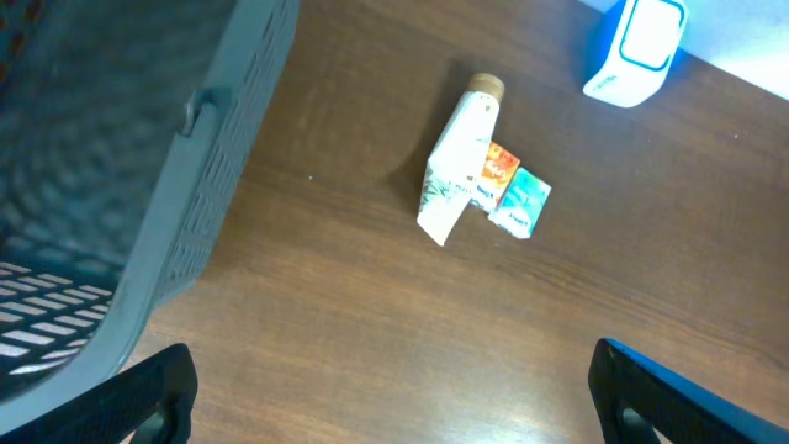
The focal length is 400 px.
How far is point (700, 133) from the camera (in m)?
0.604
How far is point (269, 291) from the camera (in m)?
0.444
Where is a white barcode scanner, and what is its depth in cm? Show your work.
Position in the image: (642, 26)
Opposite edges: (597, 34), (671, 61)
Apparent span = sqrt((671 - 597)^2 + (61 - 34)^2) = 79 px
Physical span ≈ 10.3 cm
Depth = focal length * physical span / apparent span = 400 * 10.3 / 79 = 52.2 cm
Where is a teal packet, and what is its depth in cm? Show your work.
Position in the image: (515, 213)
Opposite edges: (507, 230), (539, 179)
Apparent span = sqrt((539 - 507)^2 + (230 - 179)^2) = 60 px
Physical span ≈ 7.8 cm
Depth = focal length * physical span / apparent span = 400 * 7.8 / 60 = 52.0 cm
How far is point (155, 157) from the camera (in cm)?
42.7
